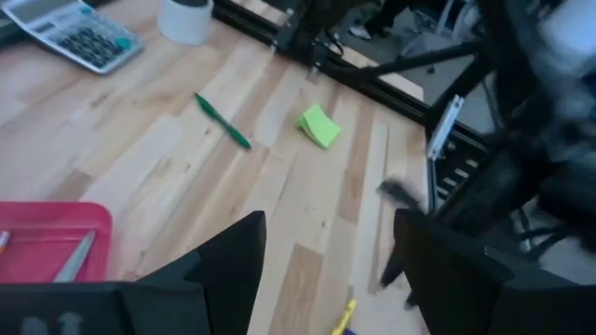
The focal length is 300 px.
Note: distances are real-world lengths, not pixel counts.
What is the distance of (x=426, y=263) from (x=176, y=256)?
0.34 metres

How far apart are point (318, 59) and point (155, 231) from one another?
0.53 meters

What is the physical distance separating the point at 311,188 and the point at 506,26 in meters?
0.32

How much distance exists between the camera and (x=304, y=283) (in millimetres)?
396

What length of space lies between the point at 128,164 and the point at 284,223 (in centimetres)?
22.7

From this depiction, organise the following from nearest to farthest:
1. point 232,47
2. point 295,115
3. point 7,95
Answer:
point 7,95 < point 295,115 < point 232,47

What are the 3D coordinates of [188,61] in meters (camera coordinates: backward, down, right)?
(-0.570, -0.207, -0.213)

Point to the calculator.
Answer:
(71,33)

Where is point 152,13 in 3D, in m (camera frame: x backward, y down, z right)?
(-0.616, -0.325, -0.306)

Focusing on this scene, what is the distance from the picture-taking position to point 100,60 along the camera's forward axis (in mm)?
471

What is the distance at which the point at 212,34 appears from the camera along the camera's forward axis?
0.65 m

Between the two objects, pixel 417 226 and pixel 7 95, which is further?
pixel 7 95

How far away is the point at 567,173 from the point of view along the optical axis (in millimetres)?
258

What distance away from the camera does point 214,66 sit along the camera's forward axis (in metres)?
0.59

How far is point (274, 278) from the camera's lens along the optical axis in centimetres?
38.5

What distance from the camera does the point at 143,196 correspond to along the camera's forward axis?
0.38m

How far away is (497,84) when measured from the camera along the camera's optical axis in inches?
12.09

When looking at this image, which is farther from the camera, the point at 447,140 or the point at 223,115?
the point at 447,140

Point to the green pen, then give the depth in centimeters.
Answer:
[222, 120], 50.7 centimeters
